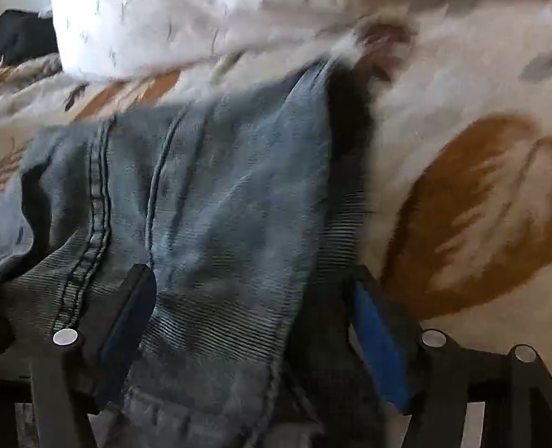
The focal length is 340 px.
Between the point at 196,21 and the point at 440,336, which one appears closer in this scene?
the point at 440,336

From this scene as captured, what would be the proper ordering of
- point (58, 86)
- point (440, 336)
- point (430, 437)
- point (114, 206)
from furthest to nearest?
point (58, 86) > point (114, 206) > point (440, 336) > point (430, 437)

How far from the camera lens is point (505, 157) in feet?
0.550

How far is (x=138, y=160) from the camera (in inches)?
5.47

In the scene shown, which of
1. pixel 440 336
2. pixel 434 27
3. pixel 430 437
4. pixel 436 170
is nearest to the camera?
pixel 430 437

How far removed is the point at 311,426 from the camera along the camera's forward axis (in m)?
0.100

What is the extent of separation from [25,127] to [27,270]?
0.365 m

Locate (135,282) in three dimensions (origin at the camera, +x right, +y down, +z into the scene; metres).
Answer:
(-0.041, 0.018, 0.094)

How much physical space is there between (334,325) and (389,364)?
0.037 metres

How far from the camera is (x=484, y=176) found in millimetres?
167

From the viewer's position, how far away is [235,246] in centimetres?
11.8

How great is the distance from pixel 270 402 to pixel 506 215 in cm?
14.8

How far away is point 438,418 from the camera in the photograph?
0.055 meters

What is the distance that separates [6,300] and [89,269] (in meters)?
0.054

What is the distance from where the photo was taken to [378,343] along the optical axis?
0.280 ft

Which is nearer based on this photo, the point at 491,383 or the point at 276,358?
the point at 491,383

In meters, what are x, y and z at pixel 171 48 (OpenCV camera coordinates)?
(-0.103, -0.174, 0.297)

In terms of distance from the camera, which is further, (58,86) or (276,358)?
(58,86)

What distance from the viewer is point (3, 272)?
13.1 cm

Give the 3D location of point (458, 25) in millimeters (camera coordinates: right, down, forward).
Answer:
(177, -176, 244)

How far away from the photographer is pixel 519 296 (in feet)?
0.437

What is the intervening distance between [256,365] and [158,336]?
0.126ft

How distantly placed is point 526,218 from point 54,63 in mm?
599
